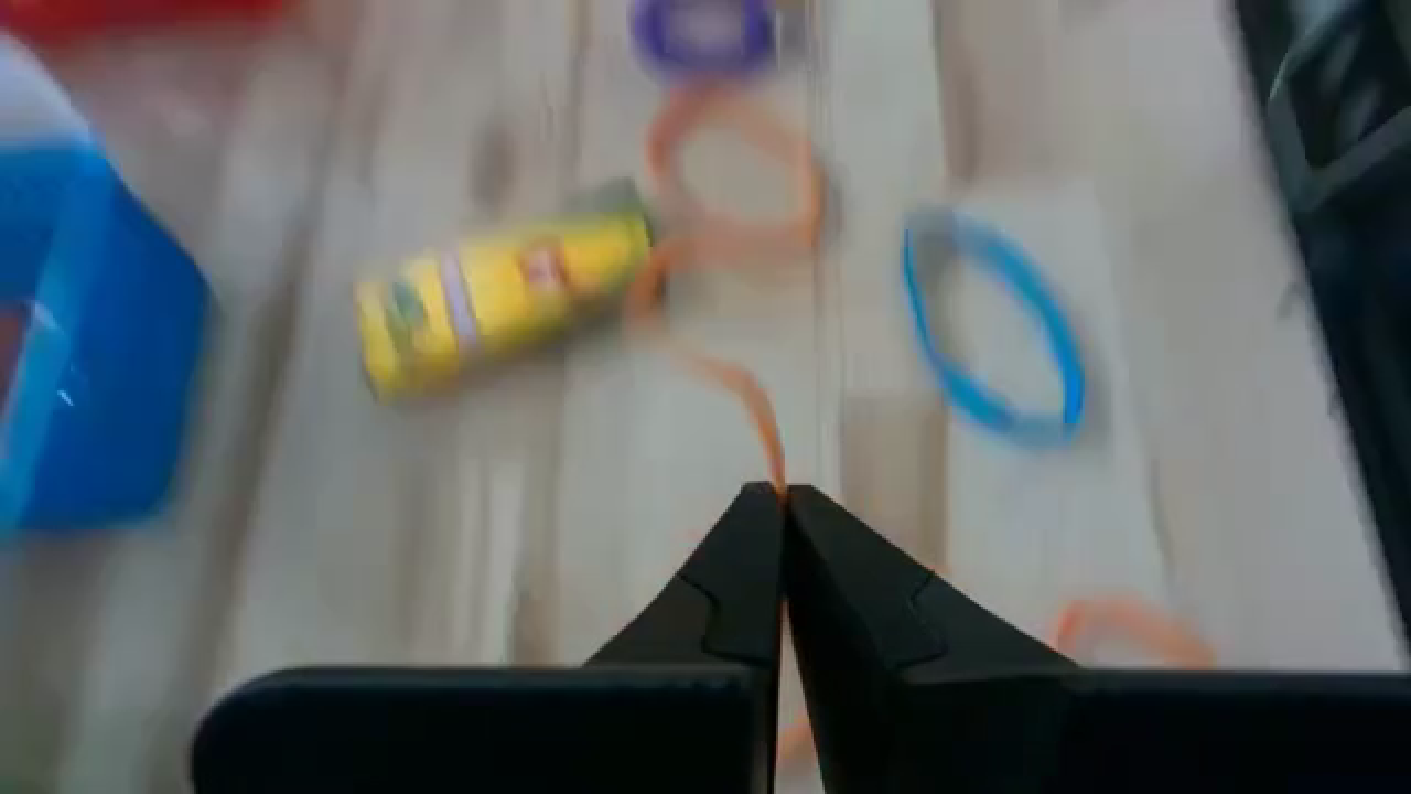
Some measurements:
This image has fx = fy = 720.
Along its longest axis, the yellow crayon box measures 10 centimetres.
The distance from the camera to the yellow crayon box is 22 centimetres.
